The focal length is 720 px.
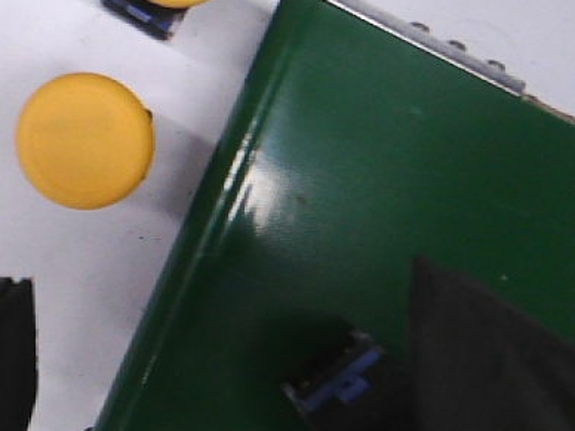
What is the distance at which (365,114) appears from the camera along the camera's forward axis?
223mm

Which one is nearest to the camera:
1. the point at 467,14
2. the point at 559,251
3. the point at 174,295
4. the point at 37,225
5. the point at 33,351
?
the point at 33,351

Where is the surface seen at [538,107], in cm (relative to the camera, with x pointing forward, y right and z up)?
(23.7, 7.9, 3.4)

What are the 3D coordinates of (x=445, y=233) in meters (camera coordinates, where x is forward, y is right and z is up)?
(0.235, 0.049, -0.005)

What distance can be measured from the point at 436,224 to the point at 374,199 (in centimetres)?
2.2

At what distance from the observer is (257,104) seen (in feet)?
0.711

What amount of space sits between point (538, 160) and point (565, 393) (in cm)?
16.7

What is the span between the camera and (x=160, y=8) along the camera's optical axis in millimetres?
236

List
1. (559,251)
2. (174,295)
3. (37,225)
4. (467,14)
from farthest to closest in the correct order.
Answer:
(467,14), (37,225), (559,251), (174,295)

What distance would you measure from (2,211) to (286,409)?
0.126 meters

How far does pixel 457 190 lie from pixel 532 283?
40 millimetres

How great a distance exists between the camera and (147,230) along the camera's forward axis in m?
0.278

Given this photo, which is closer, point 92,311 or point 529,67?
point 92,311

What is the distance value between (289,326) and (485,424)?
129 mm

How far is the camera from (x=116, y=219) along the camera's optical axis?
0.275 meters

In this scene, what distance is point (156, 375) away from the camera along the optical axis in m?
0.217

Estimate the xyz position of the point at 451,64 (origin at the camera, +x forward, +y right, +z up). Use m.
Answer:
(0.226, 0.050, 0.047)

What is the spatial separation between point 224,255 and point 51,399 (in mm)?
110

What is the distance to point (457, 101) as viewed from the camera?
0.229 metres

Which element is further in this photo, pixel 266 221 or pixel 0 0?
pixel 0 0

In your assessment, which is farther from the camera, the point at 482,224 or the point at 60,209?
the point at 60,209

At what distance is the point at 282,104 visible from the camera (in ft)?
0.709

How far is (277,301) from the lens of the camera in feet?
0.734
